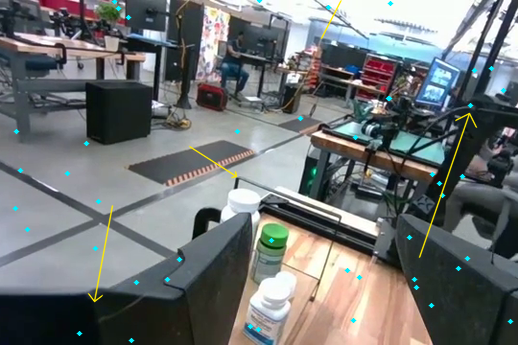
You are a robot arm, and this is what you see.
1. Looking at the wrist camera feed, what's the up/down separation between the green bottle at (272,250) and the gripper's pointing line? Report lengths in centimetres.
Down 22.4 centimeters.
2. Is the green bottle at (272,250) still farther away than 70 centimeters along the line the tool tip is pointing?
Nope.
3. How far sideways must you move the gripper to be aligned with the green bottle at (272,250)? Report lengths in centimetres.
Left 5.9 centimeters.
